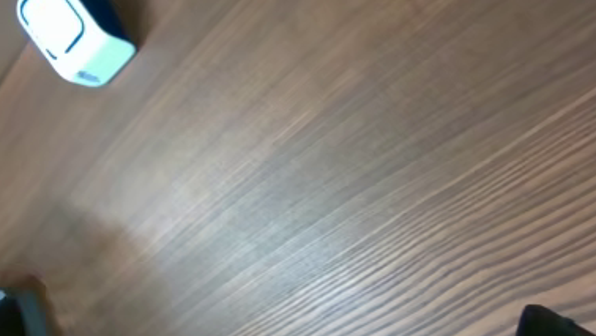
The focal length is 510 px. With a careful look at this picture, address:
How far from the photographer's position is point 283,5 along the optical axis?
1.645ft

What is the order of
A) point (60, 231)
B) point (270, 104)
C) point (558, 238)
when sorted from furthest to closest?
point (60, 231)
point (270, 104)
point (558, 238)

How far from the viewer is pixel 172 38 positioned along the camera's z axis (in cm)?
58.0

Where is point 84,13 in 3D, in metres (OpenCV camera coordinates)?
(-0.242, -0.175, 0.556)

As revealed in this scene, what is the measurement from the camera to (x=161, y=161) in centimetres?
59.8

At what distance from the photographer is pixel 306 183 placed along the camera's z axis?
0.50m

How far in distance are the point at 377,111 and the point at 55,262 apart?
521 mm

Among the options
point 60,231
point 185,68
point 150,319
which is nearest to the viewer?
point 185,68

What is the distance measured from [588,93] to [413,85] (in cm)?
12.9

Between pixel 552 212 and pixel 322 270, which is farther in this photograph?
pixel 322 270

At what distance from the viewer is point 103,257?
660mm

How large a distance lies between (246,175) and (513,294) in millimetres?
268

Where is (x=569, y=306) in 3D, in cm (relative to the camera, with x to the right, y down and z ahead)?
(20.0, 10.2, 39.3)

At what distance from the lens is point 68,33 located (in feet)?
1.87

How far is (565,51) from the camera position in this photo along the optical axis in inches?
15.08

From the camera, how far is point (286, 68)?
504mm

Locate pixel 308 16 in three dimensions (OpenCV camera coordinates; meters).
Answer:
(0.009, -0.146, 0.489)

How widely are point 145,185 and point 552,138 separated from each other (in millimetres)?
437

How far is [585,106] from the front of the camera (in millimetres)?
379

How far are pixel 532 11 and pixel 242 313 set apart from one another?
39.4cm

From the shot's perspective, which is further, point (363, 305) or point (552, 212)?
point (363, 305)

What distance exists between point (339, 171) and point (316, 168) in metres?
0.03

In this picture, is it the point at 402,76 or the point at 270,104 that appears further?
the point at 270,104
